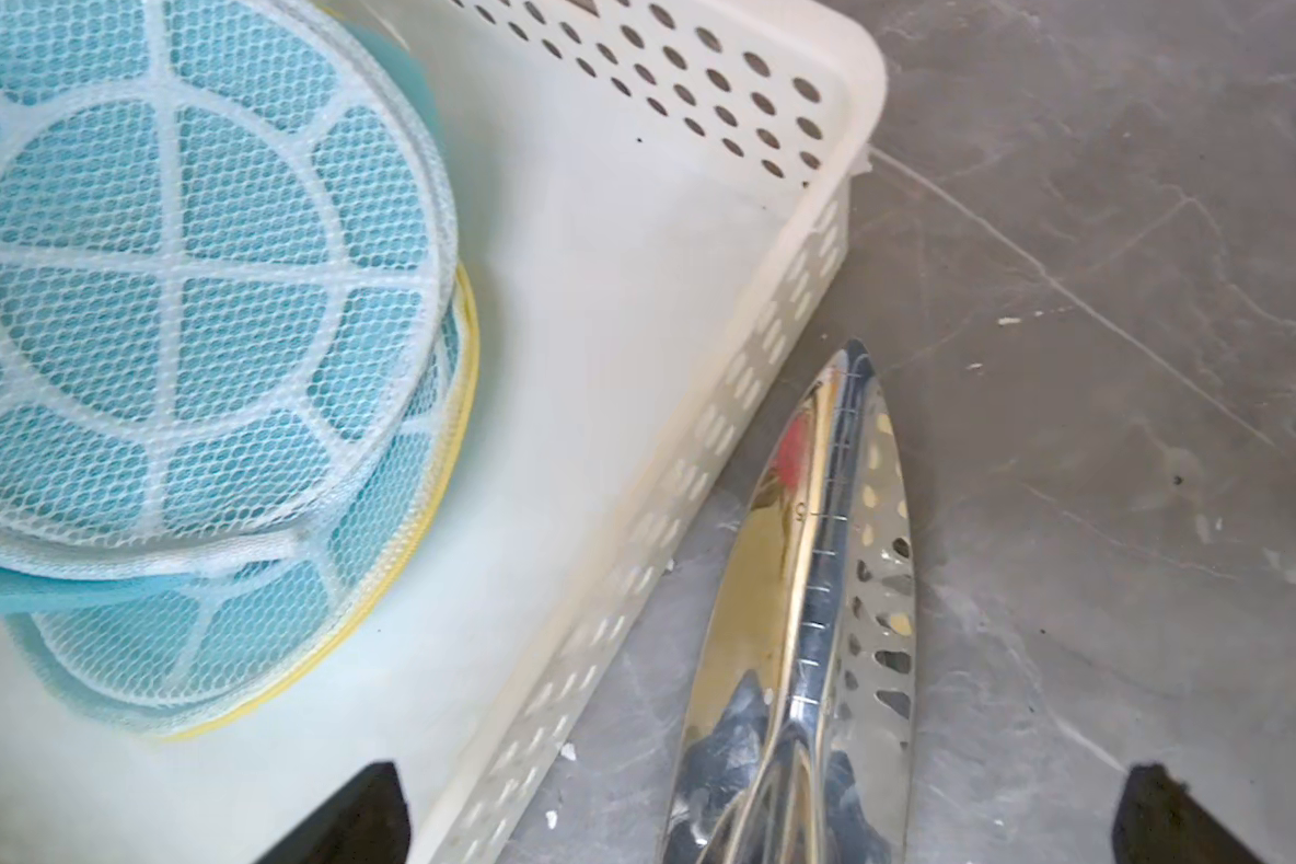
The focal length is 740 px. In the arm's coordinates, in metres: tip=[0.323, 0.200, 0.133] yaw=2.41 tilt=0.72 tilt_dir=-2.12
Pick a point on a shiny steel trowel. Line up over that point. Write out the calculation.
Shiny steel trowel: pixel (798, 635)
Going straight down, the gripper lands at: (816, 686)
Offset right in the image ≈ -0.004 m
Offset up in the image ≈ 0.012 m
Image right, in the arm's axes = (cos(yaw), sin(yaw)) = (cos(2.41), sin(2.41)) = (-0.744, 0.668)
Image up, in the arm's axes = (-sin(yaw), cos(yaw)) = (-0.668, -0.744)
Move = offset right × image right + offset up × image up = -0.004 × (-0.744, 0.668) + 0.012 × (-0.668, -0.744) = (-0.005, -0.012) m
Target = tip + move = (0.323, 0.200) + (-0.005, -0.012) = (0.318, 0.188) m
Length of the move = √((-0.005)² + (-0.012)²) = 0.013 m
Lined up already (within 0.02 m)? 0.013 < 0.02, so yes
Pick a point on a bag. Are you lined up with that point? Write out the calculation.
Bag: pixel (107, 267)
Going straight down, the gripper lands at: (816, 686)
Offset right in the image ≈ -0.204 m
Offset up in the image ≈ 0.108 m
Image right, in the arm's axes = (cos(yaw), sin(yaw)) = (cos(2.41), sin(2.41)) = (-0.744, 0.668)
Image up, in the arm's axes = (-sin(yaw), cos(yaw)) = (-0.668, -0.744)
Move = offset right × image right + offset up × image up = -0.204 × (-0.744, 0.668) + 0.108 × (-0.668, -0.744) = (0.080, -0.217) m
Target = tip + move = (0.323, 0.200) + (0.080, -0.217) = (0.403, -0.017) m
Length of the move = √(0.080² + (-0.217)²) = 0.231 m
Lined up (within 0.02 m)? 0.231 ≥ 0.02, so no
